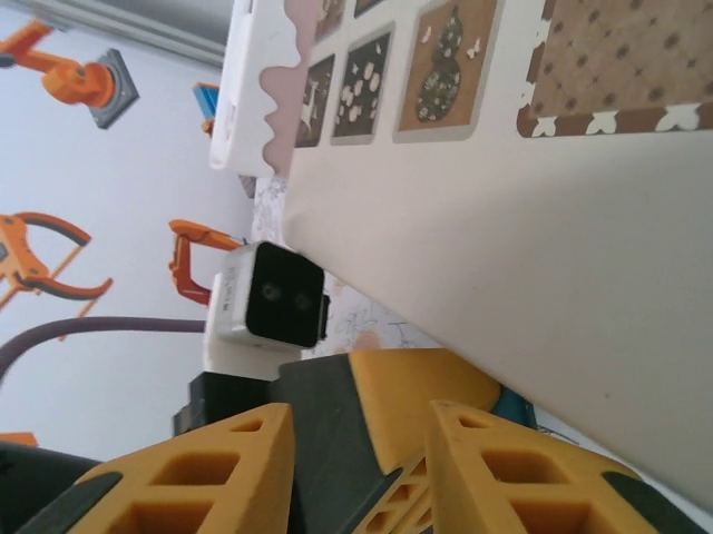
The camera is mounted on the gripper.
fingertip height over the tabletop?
The tips are 1.6 centimeters up.

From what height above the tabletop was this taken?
The camera is at 6.3 centimeters.

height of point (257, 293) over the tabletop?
Its height is 1.6 centimeters.

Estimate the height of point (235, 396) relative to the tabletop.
It's 2.7 centimeters up.

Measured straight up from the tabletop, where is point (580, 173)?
Its height is 0.0 centimeters.

